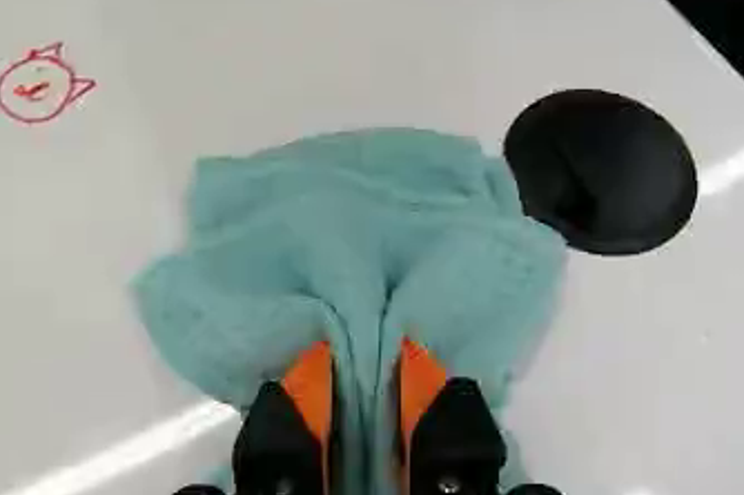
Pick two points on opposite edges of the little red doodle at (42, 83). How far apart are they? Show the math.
True size ~ 4.0 cm
Endpoints: (6, 113), (68, 63)
Apparent size = sqrt((68 - 6)**2 + (113 - 63)**2) = 80 px
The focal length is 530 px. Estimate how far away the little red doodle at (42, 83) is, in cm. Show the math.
Depth = focal length * true size / apparent size = 530 * 4.0 / 80 = 26.5 cm
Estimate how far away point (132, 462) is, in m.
0.205
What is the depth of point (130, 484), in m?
0.202
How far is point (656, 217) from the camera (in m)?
0.239
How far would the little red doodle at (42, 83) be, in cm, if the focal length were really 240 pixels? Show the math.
Depth = focal length * true size / apparent size = 240 * 4.0 / 80 = 12.0 cm
